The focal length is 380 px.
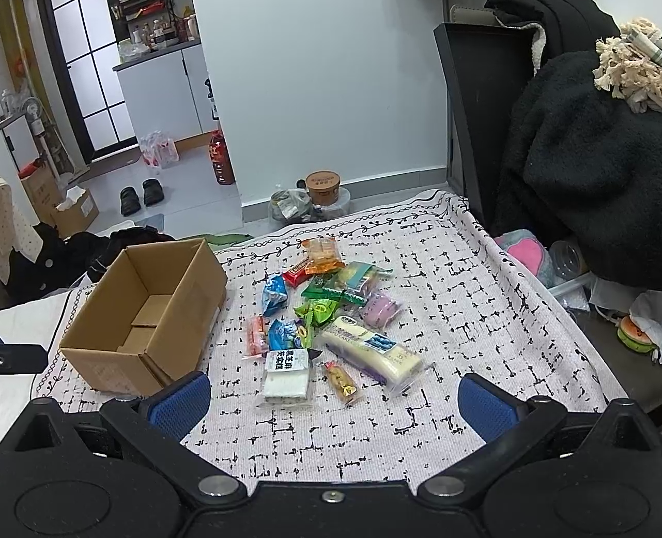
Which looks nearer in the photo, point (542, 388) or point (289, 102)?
point (542, 388)

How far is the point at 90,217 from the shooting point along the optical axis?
1.883 m

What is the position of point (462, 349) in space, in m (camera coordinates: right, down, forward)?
(0.148, 0.089, 0.408)

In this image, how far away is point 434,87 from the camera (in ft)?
4.682

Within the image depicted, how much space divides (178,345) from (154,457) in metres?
0.382

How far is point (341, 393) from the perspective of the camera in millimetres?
389

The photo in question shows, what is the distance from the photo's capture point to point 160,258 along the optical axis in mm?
529

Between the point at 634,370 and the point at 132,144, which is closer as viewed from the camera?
the point at 634,370

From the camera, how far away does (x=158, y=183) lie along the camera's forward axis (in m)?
1.978

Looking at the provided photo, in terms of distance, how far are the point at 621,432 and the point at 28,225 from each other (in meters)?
1.424

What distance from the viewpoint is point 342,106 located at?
144.0 centimetres

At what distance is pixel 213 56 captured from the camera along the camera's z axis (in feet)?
4.067

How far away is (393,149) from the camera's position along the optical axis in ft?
5.195

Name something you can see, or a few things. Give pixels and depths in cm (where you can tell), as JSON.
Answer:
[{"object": "long white cake pack", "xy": [374, 350], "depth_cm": 39.6}, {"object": "empty brown cardboard box", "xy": [147, 319]}, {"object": "square white pack", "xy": [287, 375], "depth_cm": 40.3}]

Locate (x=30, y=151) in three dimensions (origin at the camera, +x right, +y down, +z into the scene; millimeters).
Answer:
(-2302, -922, 2179)

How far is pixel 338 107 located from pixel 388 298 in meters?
1.197

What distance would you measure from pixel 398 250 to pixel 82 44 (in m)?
3.268

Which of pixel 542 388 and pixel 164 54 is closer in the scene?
pixel 542 388
